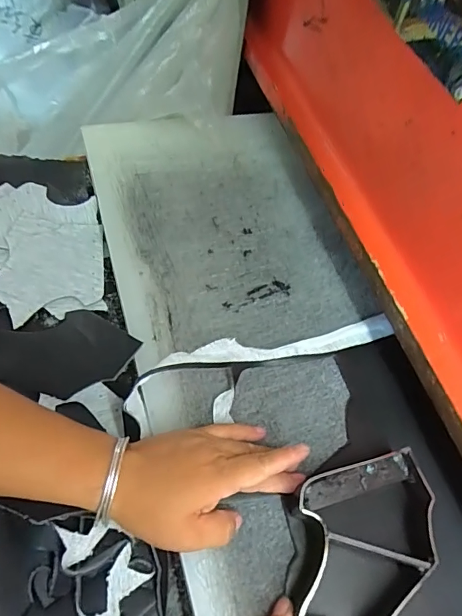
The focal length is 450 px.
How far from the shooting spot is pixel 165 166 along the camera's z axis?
53.5cm

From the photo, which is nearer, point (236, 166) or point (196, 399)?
point (196, 399)

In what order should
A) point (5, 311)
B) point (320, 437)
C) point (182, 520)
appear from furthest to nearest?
point (5, 311) > point (320, 437) > point (182, 520)

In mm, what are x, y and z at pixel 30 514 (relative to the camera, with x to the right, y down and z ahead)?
(-146, 151, 321)

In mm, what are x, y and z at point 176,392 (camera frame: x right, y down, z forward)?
(-49, 78, 403)

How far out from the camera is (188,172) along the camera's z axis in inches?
21.05

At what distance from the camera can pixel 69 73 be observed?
28.80 inches

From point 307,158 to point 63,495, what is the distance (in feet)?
1.379

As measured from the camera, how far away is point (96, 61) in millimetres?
689

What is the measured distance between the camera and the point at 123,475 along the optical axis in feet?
1.012

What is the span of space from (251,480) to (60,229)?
1.146ft

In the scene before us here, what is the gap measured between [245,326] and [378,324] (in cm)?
14.1

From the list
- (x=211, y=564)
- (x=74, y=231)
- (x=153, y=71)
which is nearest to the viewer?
(x=211, y=564)

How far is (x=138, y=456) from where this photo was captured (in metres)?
0.320

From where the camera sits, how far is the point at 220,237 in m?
0.502

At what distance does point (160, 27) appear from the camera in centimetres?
56.0

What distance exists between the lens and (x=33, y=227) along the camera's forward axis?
49.8 cm

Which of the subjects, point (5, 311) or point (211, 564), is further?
point (5, 311)

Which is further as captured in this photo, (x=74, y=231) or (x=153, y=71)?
(x=153, y=71)

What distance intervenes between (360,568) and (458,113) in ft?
1.151

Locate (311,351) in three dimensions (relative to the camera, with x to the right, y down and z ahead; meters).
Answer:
(0.080, 0.044, 0.438)

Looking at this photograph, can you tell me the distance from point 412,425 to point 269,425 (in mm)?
137

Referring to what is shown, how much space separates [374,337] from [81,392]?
29.2 centimetres
